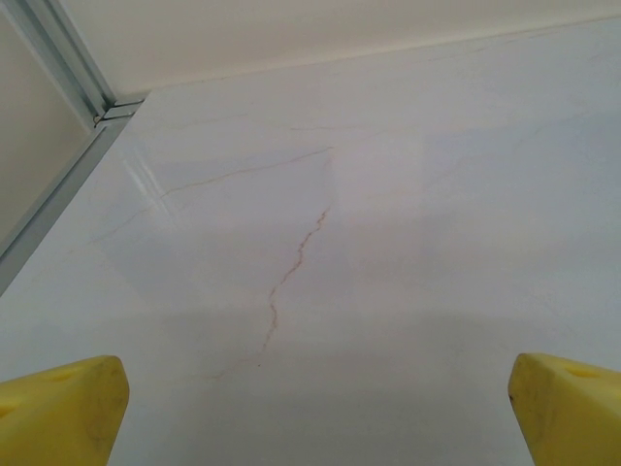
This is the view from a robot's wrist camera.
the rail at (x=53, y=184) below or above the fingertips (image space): Above.
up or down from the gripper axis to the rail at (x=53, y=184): Down.
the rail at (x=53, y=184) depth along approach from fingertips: 27.4 cm.
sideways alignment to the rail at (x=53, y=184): Left: 24.9 cm.
